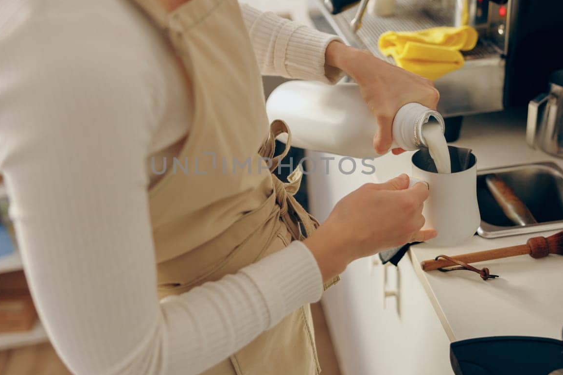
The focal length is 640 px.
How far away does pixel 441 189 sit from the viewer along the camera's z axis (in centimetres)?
81

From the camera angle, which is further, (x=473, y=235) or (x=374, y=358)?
(x=374, y=358)

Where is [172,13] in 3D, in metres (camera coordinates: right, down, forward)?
(-0.09, -0.15, 0.55)

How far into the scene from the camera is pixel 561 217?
110cm

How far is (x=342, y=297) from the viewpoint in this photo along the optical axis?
5.60 ft

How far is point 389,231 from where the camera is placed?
28.0 inches

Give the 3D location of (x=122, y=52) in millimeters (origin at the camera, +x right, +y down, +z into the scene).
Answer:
(-117, -99, 462)

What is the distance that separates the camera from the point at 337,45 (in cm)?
90

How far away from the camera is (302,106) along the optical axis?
993 millimetres

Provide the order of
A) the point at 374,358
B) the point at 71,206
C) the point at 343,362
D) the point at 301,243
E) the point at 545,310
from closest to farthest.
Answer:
the point at 71,206 → the point at 301,243 → the point at 545,310 → the point at 374,358 → the point at 343,362

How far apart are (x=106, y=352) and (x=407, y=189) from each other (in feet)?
1.37

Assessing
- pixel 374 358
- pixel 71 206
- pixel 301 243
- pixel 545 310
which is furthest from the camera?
pixel 374 358

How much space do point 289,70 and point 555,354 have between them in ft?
1.64

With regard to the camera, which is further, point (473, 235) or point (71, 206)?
point (473, 235)

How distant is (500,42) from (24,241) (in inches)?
39.4

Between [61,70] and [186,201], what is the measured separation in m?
0.21

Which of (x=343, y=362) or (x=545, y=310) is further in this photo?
(x=343, y=362)

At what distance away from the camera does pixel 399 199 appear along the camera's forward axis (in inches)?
28.8

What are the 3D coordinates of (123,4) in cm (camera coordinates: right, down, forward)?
(-13, -15, 52)

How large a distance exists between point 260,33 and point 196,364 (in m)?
0.52

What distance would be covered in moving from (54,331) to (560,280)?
0.66 meters

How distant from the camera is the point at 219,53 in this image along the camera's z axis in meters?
0.62

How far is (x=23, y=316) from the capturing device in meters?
2.07
